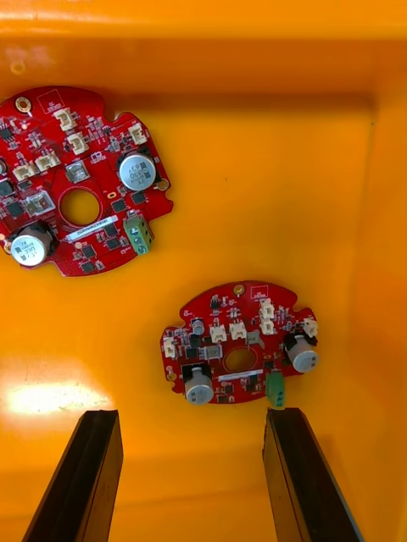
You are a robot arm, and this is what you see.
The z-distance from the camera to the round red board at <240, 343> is 19 centimeters.
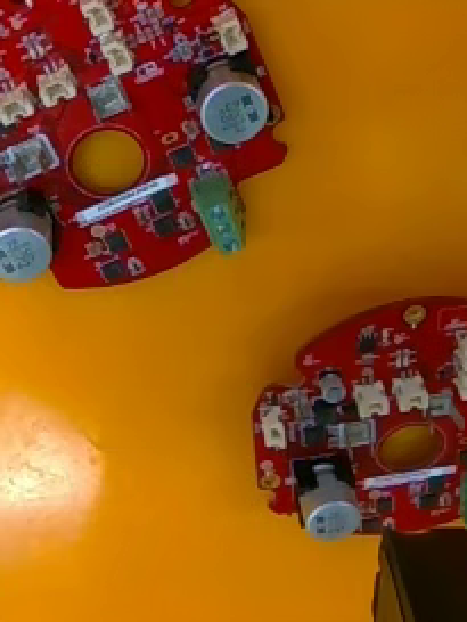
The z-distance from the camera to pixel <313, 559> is 30 centimeters.
